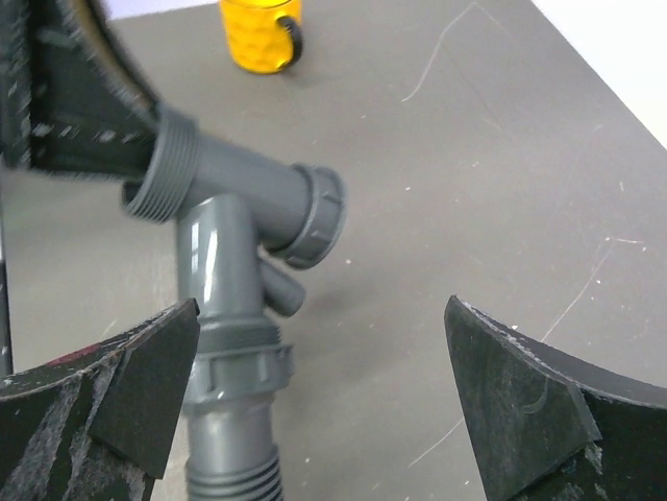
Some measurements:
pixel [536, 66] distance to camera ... 53.2 cm
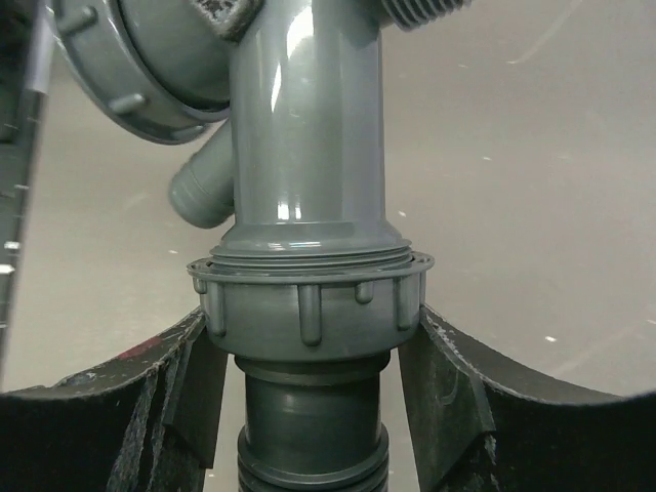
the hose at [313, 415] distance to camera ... 10.2 cm
